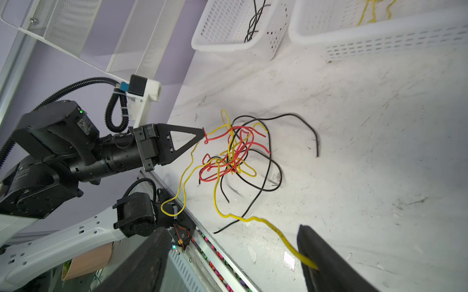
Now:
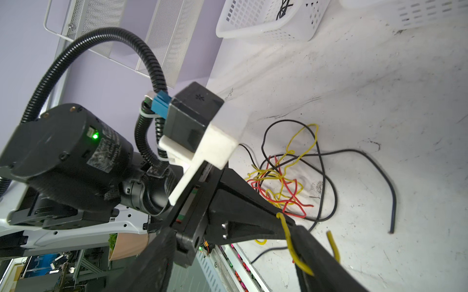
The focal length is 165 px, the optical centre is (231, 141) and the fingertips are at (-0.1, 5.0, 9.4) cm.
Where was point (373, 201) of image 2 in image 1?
[315, 183]
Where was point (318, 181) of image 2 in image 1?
[278, 172]
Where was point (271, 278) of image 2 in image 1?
[242, 259]
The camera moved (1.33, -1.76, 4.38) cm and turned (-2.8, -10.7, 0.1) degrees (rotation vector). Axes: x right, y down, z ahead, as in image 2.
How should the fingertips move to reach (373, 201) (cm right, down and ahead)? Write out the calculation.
Match in image 1: (315, 183)
Lens distortion: small
Without the rotation = (315, 183) rotated by (2.8, 10.7, -0.1) degrees = (357, 179)
Parallax in y = 179 - 201 = -22 px
Pixels from centre = 179 - 141 = 38 px
Depth = (focal length * move down - pixels from centre * move ahead) / parallax = (165 * (-1.76) - 38 * 4.38) / (-22) = (-290.4 - 166.44) / (-22) = -456.84 / (-22) = 20.8 cm
Right of the camera ≈ 18.1 cm
Down from the camera ≈ 7.1 cm
From the fingertips = (right, down, depth) - fingertips = (18.1, 7.1, 20.8) - (-0.1, 5.0, 9.4) = (18.2, 2.1, 11.4) cm
Between the fingers? no
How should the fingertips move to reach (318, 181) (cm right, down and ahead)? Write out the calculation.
Match in image 1: (278, 172)
Lens distortion: small
Without the rotation = (278, 172) rotated by (2.8, 10.7, -0.1) degrees = (313, 166)
Parallax in y = 166 - 181 = -15 px
Pixels from centre = 166 - 141 = 25 px
Depth = (focal length * move down - pixels from centre * move ahead) / parallax = (165 * (-1.76) - 25 * 4.38) / (-15) = (-290.4 - 109.5) / (-15) = -399.9 / (-15) = 26.7 cm
Right of the camera ≈ 14.2 cm
Down from the camera ≈ 6.1 cm
From the fingertips = (right, down, depth) - fingertips = (14.2, 6.1, 26.7) - (-0.1, 5.0, 9.4) = (14.3, 1.1, 17.3) cm
Between the fingers? no
